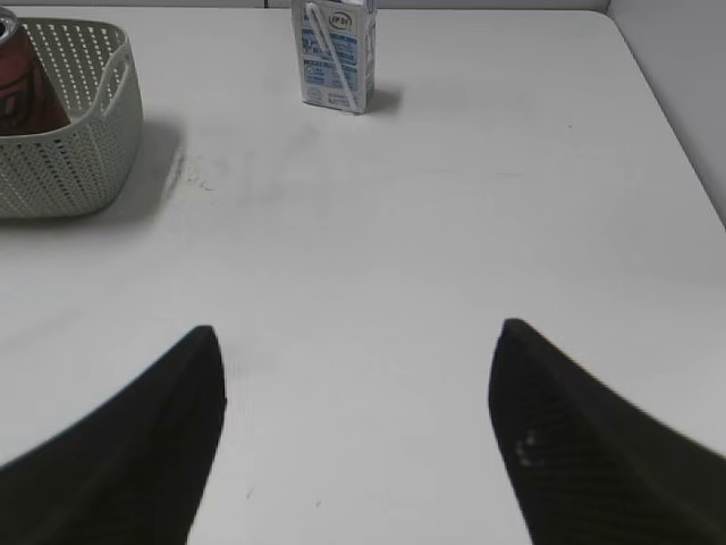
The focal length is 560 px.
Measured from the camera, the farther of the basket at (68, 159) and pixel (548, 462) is the basket at (68, 159).
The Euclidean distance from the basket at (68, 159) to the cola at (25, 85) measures 5.4cm.
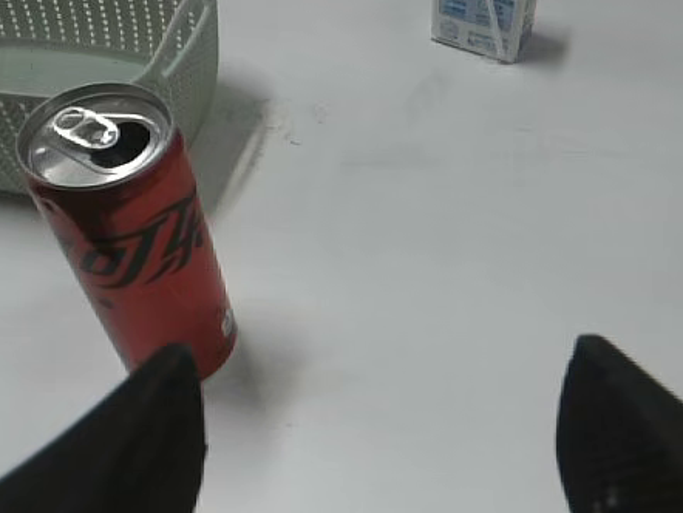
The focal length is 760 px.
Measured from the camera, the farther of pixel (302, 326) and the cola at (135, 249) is pixel (302, 326).
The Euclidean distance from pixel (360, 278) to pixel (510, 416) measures 10.9cm.
